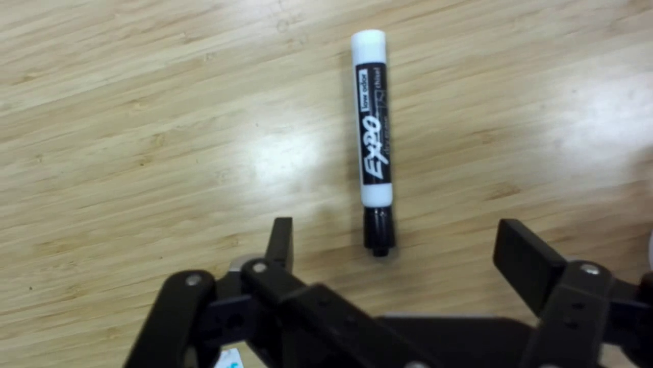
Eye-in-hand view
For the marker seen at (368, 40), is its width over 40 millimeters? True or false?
False.

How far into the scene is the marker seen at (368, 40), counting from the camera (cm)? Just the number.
19.7

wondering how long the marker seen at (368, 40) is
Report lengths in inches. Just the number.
4.8

